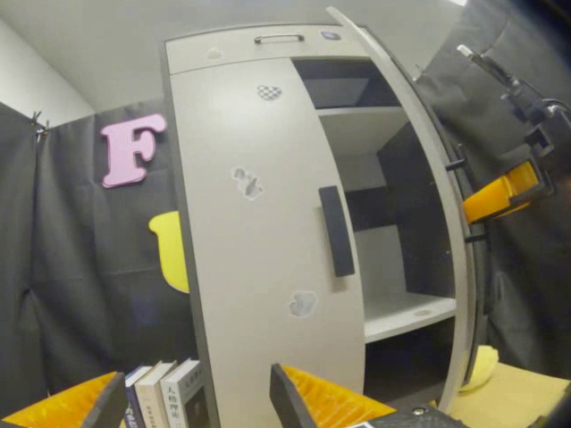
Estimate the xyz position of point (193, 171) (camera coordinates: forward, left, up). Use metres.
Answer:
(0.460, 0.152, 0.084)

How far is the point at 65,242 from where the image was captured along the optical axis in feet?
2.795

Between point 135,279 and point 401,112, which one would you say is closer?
point 401,112

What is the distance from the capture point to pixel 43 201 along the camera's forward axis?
85.4 centimetres

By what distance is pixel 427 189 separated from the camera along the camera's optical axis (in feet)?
1.969

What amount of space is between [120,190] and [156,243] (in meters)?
0.299

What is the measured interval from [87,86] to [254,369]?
3094 millimetres

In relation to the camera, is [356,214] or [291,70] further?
[356,214]

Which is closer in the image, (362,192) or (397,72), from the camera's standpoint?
(397,72)

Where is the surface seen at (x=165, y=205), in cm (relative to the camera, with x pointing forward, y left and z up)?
(101.5, 45.1, 3.9)

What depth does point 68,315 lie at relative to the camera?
0.786 metres

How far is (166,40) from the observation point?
0.547 meters

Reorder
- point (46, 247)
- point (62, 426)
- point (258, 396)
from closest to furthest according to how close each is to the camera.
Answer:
1. point (62, 426)
2. point (258, 396)
3. point (46, 247)

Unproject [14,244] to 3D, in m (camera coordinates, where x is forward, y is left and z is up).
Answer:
(0.692, 0.976, -0.114)

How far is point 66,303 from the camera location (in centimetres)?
79.7

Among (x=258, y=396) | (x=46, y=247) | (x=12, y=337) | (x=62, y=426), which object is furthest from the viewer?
(x=46, y=247)

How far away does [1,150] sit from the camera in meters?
0.669

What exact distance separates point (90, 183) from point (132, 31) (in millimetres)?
1801

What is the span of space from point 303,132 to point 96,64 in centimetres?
259.0

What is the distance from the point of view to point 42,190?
2.842 ft

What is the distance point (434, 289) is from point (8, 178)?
1468 mm

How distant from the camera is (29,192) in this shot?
826mm

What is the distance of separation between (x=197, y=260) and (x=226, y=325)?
12.8cm
